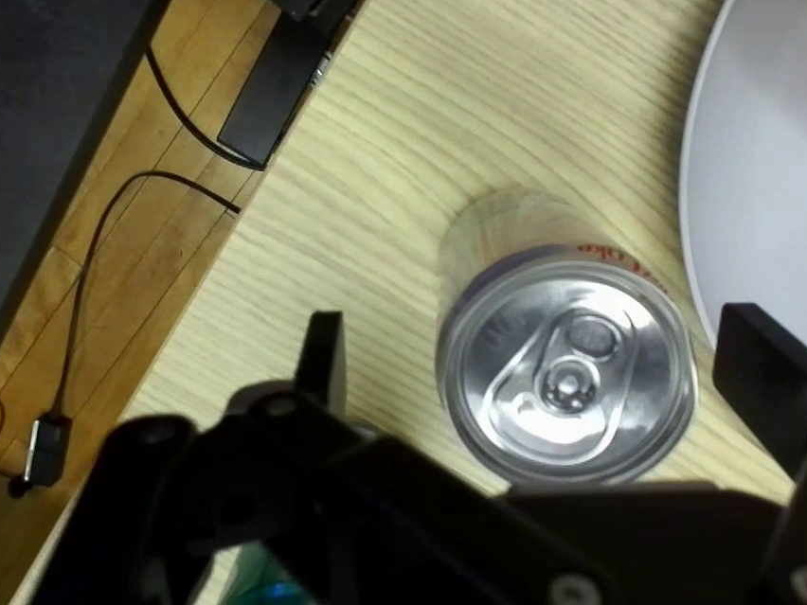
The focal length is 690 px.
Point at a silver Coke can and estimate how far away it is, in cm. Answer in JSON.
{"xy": [565, 357], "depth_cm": 15.0}
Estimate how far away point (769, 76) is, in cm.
23.0
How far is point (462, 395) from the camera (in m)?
0.15
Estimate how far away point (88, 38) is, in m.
0.22
